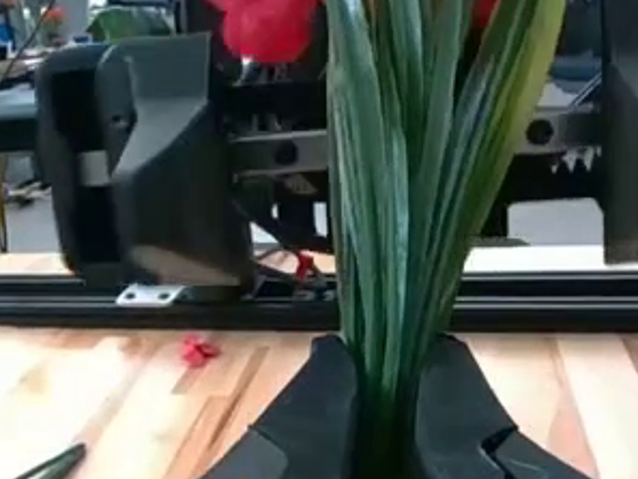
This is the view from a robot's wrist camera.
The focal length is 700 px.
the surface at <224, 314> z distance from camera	56.2 cm
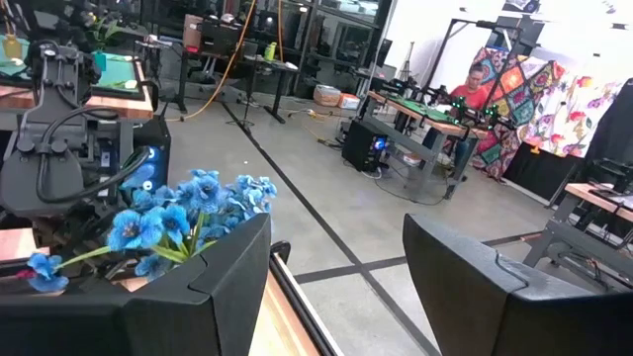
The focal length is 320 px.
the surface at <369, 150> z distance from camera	352.9 cm
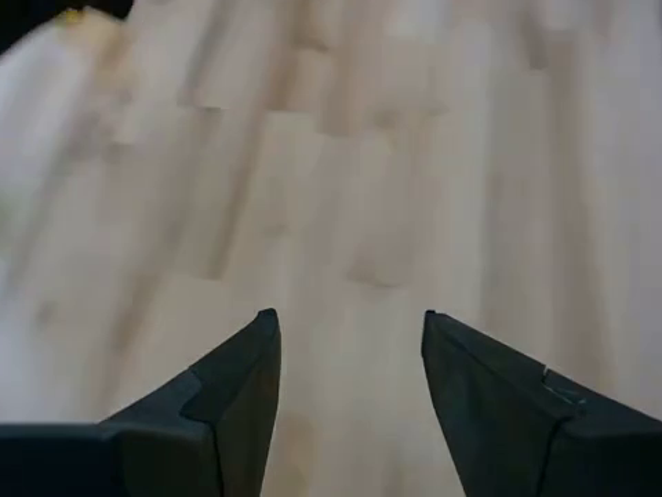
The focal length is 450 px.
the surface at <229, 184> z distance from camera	35.2 cm
